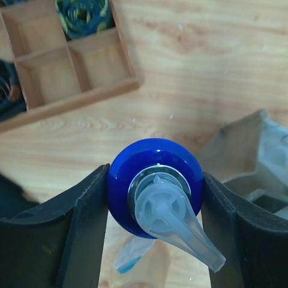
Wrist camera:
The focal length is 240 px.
> Find which of the spot at pixel (57,170) and the pump bottle seen at (143,165) lies farther from the camera.
The spot at pixel (57,170).
> Give me the depth of the spot at pixel (259,84). Use cm.
Around 40.0 centimeters.
> Distance from the pump bottle seen at (143,165) to the spot at pixel (250,101)? Use cm.
Around 34.6 centimeters.
> How much distance lies between the spot at pixel (105,70) and the spot at pixel (205,120), point to point? Use cm.
Around 19.3 centimeters.
> Would the spot at pixel (106,211) be farther from the viewpoint than the spot at pixel (250,101)? Return a boolean.
False
> Depth to the spot at pixel (105,70), please. Use cm.
Around 41.0 centimeters.
> Depth of the spot at pixel (108,46) from the viewer? Use cm.
Around 41.2 centimeters.
